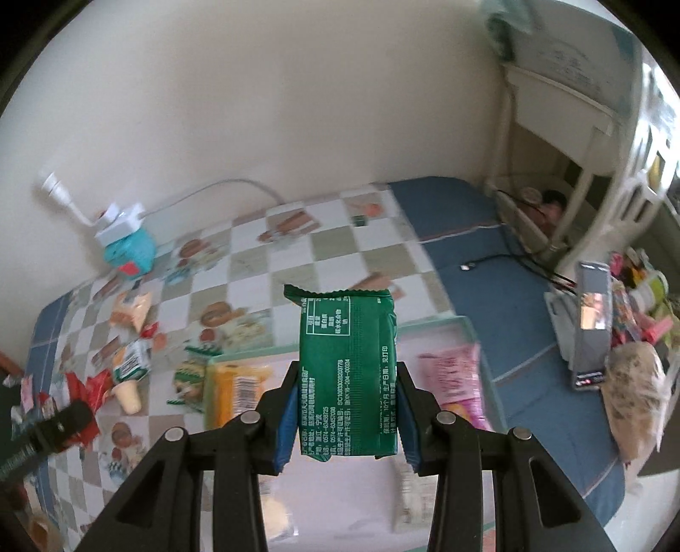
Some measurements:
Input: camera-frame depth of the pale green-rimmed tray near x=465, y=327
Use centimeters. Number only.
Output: 26.6
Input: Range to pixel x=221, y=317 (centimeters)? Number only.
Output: 32.4
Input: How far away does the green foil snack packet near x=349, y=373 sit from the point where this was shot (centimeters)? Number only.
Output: 9.8
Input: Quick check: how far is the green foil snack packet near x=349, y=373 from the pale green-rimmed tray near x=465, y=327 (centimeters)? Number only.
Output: 21.3
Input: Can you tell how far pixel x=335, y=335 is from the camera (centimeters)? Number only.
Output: 10.4
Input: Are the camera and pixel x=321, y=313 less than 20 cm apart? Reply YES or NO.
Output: YES
